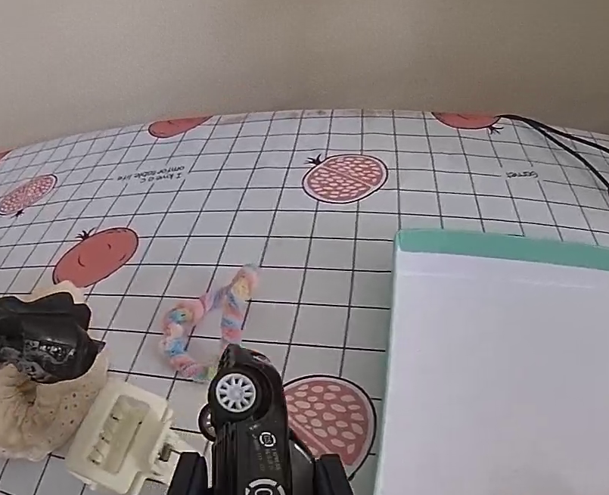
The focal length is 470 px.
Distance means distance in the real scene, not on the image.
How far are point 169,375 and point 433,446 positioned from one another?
142 millimetres

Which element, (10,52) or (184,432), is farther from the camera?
(10,52)

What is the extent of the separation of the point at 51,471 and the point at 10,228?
27.5cm

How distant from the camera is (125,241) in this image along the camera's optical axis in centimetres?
33.3

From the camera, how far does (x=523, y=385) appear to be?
20.7cm

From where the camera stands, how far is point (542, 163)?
36.2 centimetres

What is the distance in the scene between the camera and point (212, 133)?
44.6cm

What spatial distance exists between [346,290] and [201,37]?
35.5 cm

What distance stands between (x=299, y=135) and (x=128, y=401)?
29.4 cm

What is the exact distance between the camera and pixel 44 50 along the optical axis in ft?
1.61

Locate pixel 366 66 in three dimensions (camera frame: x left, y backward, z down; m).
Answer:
(-0.069, -0.471, -0.195)

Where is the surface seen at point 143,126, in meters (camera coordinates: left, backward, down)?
(0.172, -0.483, -0.140)

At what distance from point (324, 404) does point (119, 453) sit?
100mm

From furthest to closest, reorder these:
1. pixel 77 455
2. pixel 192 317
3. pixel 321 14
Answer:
pixel 321 14
pixel 192 317
pixel 77 455

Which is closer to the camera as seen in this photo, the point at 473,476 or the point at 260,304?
the point at 473,476

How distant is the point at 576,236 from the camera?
29.1cm

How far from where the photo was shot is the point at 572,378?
20.6 cm

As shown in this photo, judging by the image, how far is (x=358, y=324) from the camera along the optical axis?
251 millimetres

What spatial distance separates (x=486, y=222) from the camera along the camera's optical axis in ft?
1.01

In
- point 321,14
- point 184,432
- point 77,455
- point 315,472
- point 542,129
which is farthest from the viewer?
point 321,14

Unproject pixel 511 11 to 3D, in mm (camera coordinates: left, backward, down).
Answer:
(-211, -397, -248)

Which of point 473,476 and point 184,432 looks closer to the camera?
point 473,476

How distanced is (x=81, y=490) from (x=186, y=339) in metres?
0.10
